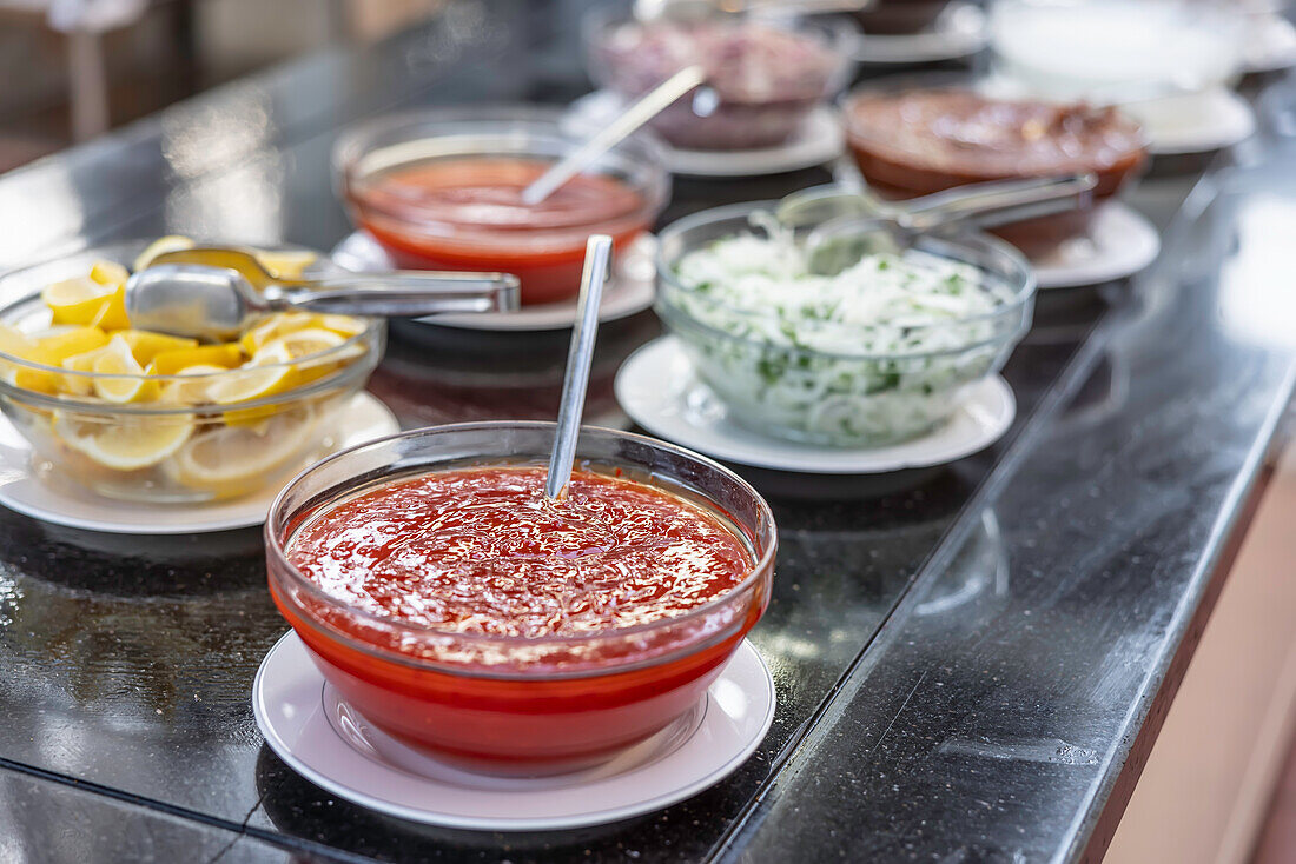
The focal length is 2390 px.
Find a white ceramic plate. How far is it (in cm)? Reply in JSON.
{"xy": [504, 799], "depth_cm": 84.0}
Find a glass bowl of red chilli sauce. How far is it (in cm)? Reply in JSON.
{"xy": [518, 589], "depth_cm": 84.8}
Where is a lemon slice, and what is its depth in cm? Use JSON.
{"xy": [244, 452], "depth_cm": 102.1}
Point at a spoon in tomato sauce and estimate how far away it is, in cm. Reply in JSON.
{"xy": [579, 364], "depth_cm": 92.3}
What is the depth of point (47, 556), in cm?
100.2
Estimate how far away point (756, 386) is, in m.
1.104
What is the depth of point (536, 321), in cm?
124.6
